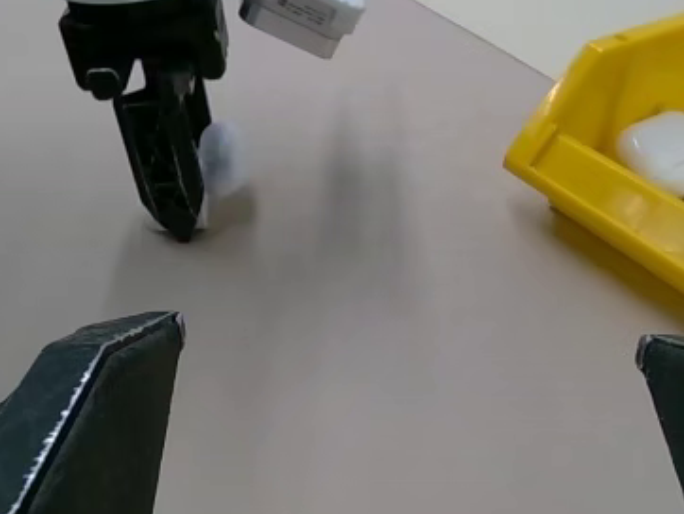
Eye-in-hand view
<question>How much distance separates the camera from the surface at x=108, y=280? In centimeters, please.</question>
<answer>31.8 centimeters</answer>
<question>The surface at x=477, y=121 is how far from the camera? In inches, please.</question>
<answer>16.7 inches</answer>
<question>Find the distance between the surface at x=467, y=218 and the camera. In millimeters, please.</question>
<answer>351 millimeters</answer>
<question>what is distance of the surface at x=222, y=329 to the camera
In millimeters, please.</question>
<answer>295 millimeters</answer>
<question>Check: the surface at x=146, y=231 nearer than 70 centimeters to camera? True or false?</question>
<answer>True</answer>
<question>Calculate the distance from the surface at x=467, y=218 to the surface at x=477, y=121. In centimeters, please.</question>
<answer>9.4 centimeters</answer>
